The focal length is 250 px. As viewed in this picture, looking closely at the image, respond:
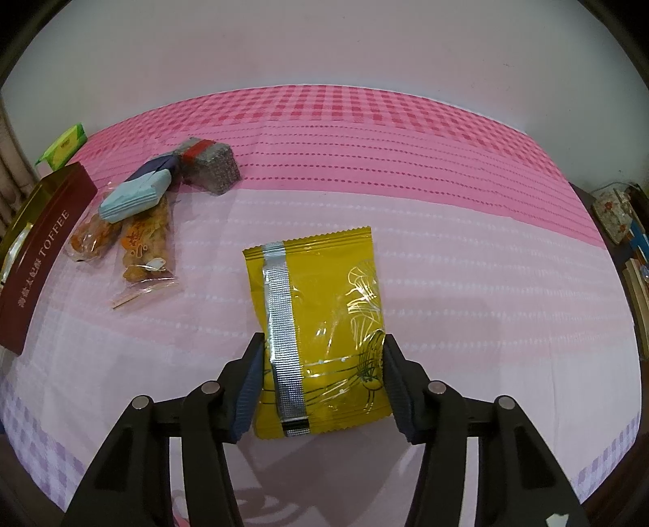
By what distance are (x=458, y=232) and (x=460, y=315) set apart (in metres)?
0.07

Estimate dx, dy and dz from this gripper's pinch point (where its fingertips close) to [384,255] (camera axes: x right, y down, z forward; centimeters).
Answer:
(3.8, -5.0, 2.6)

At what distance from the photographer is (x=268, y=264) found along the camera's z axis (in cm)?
12.1

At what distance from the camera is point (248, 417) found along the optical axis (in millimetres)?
78

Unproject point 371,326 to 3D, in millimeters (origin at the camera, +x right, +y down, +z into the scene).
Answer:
(22, 22, 109)

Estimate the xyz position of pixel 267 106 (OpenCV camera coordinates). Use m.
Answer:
(-0.077, -0.234, 0.282)

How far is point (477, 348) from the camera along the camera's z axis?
0.12 meters

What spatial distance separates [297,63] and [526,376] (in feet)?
1.61

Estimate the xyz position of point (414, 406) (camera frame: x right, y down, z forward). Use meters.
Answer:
(0.029, 0.041, 0.067)

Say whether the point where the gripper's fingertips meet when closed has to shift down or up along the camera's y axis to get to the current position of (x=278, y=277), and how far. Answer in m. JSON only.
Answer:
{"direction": "up", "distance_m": 0.036}

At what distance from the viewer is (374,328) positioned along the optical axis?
108mm

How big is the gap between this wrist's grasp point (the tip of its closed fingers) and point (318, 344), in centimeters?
2.6

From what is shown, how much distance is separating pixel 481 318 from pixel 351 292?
0.09 metres

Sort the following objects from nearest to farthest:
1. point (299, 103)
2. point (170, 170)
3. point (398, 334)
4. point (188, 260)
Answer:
point (398, 334), point (188, 260), point (170, 170), point (299, 103)

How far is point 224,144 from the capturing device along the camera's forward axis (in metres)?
0.17

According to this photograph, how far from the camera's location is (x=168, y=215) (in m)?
0.16

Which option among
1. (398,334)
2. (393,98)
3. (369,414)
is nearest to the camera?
(369,414)

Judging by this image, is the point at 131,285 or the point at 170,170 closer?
the point at 131,285

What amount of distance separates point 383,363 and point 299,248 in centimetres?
6.8

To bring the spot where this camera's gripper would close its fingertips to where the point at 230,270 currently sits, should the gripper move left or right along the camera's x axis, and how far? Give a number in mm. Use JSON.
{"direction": "left", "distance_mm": 58}

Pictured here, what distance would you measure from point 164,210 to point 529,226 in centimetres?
32.0

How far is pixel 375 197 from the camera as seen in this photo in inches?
7.21

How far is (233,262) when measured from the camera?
15.1cm

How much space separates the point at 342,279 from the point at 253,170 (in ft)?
0.47

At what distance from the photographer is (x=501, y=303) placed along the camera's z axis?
0.14 m

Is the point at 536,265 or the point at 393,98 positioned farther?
the point at 393,98

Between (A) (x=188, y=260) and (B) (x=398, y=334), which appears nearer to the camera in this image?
(B) (x=398, y=334)
